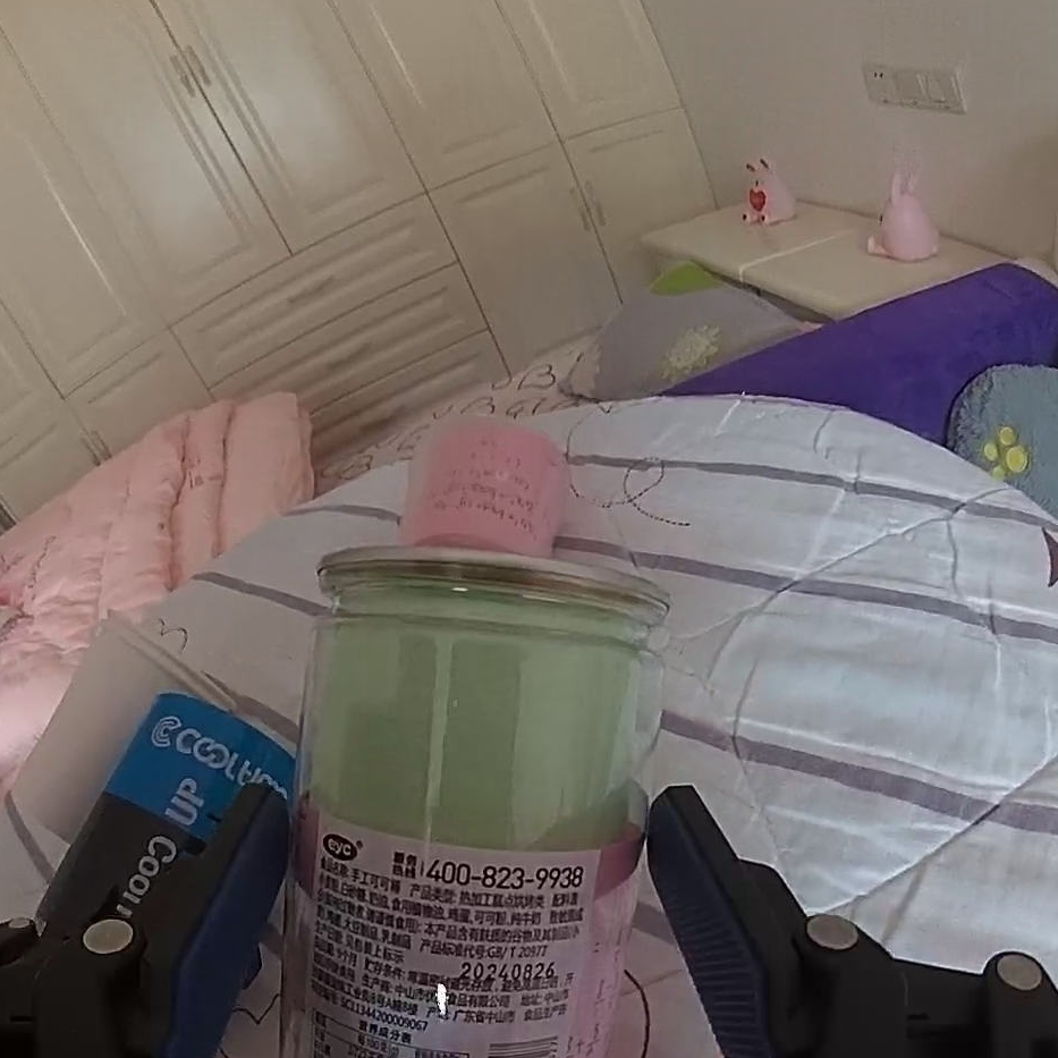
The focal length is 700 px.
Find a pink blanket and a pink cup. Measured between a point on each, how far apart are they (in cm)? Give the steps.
Pink blanket: pixel (109, 548), depth ≈ 103.1 cm
Pink cup: pixel (487, 481), depth ≈ 25.5 cm
Gap across the image ≈ 58.9 cm
Depth gap = 103.1 - 25.5 = 77.6 cm
Distance = sqrt(gap across the image^2 + depth gap^2) = sqrt(58.9^2 + 77.6^2) = 97.4 cm
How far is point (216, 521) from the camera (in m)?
1.068
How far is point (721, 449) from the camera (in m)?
0.293
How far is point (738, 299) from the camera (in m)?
1.021
